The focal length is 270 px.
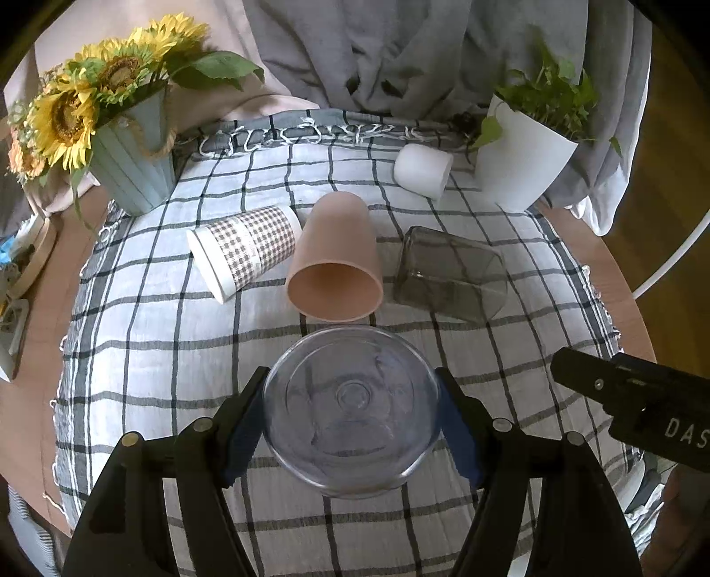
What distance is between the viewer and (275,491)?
16.1cm

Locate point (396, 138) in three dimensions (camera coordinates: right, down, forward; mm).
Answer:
(76, -279, 404)

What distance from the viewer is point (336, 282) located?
240mm

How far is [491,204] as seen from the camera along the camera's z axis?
1.147ft

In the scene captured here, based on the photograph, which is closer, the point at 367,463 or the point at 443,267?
the point at 367,463

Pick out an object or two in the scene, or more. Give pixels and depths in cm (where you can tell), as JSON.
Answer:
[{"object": "sunflower vase", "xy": [129, 164]}, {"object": "gingham paper cup", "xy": [244, 249], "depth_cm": 20.4}, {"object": "pink cup", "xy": [337, 262]}, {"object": "clear plastic cup", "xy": [351, 411]}, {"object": "smoky glass", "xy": [448, 275]}, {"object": "white plant pot", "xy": [519, 160], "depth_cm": 27.6}]

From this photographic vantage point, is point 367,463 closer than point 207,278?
Yes

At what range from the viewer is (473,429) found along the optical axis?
0.071 metres

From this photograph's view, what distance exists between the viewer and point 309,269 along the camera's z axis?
0.737 feet

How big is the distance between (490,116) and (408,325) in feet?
0.978

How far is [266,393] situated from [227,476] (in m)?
0.042

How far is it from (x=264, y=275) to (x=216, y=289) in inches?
2.24

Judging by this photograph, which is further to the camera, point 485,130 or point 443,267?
point 485,130

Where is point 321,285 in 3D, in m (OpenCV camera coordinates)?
(-0.026, -0.014, 0.234)

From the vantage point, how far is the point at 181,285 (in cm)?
23.9

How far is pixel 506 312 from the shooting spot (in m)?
0.256

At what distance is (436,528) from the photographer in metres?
0.150

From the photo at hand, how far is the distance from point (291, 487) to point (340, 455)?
0.394 ft
